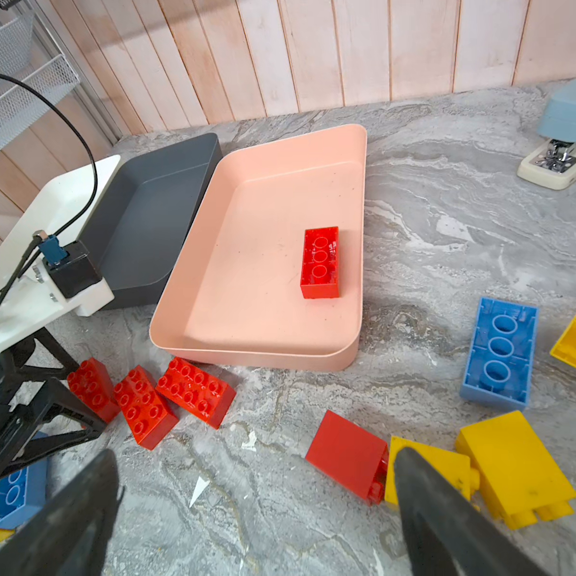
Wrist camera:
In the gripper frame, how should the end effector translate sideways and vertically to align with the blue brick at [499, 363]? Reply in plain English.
To line the gripper up with the blue brick at [499, 363] in its own frame, it should move 15.3 cm right and 4.2 cm down.
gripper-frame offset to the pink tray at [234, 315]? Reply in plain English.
The TCP reaches the pink tray at [234, 315] after a tool-frame translation of 1.7 cm left, 8.1 cm down and 20.7 cm forward.
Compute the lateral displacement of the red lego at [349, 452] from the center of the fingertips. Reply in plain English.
With respect to the gripper tips, the lateral displacement of the red lego at [349, 452] is 5.8 cm right.
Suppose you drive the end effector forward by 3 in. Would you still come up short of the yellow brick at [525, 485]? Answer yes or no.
no
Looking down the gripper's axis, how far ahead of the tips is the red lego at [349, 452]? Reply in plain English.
The fingertips would draw even with the red lego at [349, 452] after a forward move of 6.4 cm.
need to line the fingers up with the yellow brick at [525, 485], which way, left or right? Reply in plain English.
Compared with the jaws, the yellow brick at [525, 485] is off to the right.
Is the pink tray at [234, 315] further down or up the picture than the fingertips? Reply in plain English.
In the picture, the pink tray at [234, 315] appears further up.
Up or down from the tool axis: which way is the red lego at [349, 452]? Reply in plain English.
For pointing at the red lego at [349, 452], the required vertical shift in gripper coordinates is down.
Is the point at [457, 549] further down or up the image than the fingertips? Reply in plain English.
The point at [457, 549] is further down in the image.
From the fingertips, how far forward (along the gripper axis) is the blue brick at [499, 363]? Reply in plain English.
Ignoring sideways offset, the blue brick at [499, 363] is ahead of the fingertips along the gripper's pointing direction by 9.2 cm.
